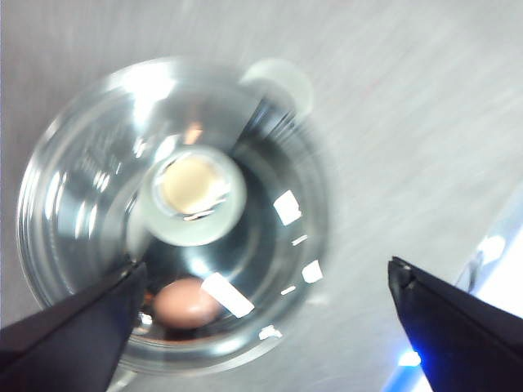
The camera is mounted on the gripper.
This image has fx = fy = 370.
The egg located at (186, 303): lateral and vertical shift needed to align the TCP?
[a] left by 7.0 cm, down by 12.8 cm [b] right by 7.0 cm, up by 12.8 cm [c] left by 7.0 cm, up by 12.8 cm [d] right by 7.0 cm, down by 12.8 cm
[a] left by 7.0 cm, down by 12.8 cm
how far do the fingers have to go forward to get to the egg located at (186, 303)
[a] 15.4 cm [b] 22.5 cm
[a] 15.4 cm
